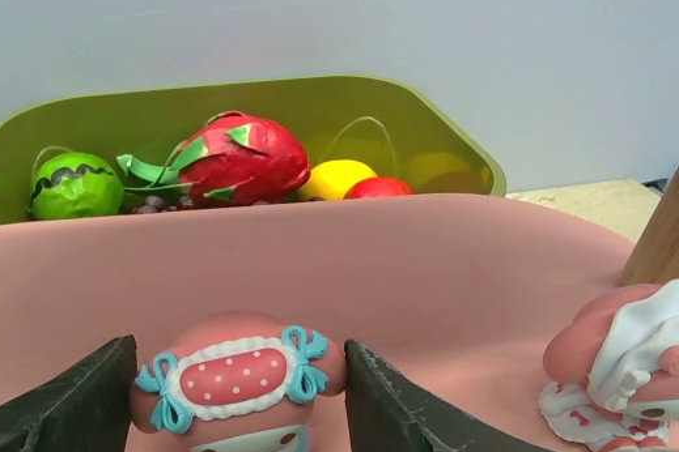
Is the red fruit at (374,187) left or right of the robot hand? right
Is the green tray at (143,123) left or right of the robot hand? left
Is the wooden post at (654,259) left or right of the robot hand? right
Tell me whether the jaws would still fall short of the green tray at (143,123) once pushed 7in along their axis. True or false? True
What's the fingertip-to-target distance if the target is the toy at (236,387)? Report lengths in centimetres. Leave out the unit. 3.0
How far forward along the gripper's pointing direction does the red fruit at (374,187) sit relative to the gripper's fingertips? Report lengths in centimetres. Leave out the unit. 27.5
